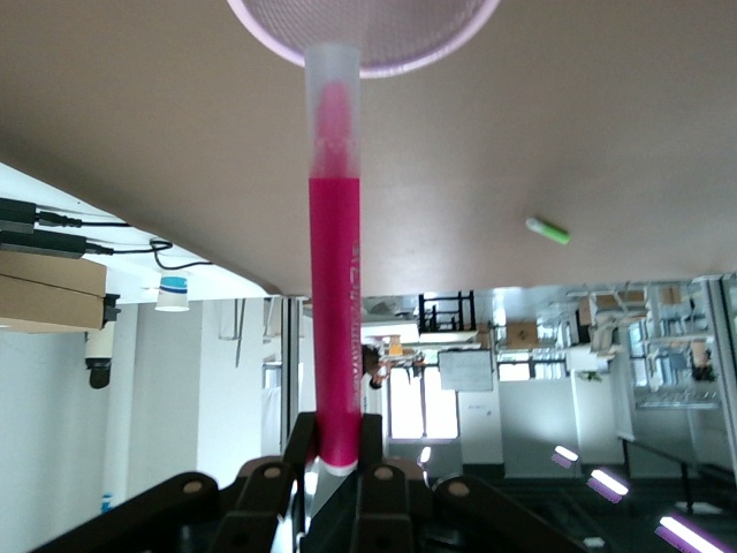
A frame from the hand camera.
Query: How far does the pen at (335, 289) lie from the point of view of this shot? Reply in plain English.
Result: The estimated depth of the pen at (335, 289) from the camera is 13 cm.
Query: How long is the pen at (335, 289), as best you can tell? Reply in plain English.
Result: Measured end to end, the pen at (335, 289) is approximately 13 cm.
